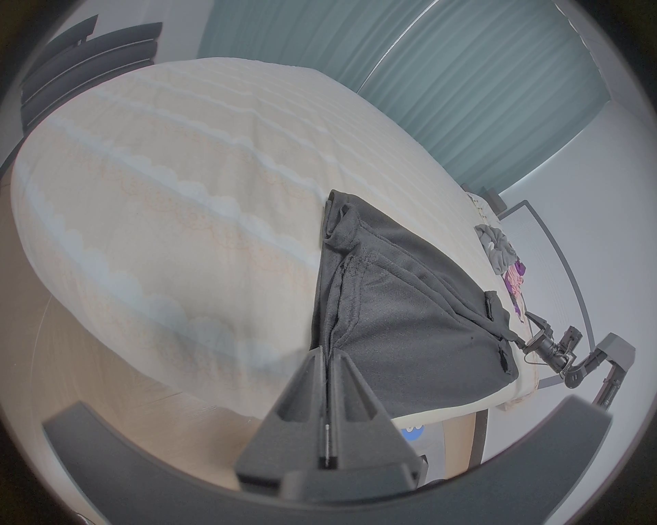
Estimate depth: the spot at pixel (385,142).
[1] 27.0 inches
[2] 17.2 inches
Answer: [2]
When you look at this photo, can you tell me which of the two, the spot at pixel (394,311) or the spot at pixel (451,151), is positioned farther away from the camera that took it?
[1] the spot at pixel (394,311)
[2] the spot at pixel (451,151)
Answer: [2]
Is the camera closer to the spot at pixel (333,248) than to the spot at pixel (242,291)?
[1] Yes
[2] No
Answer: [2]
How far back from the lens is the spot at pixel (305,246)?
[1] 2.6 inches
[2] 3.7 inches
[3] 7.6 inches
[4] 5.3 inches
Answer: [4]
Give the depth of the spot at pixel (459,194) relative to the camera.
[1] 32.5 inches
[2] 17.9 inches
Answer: [1]
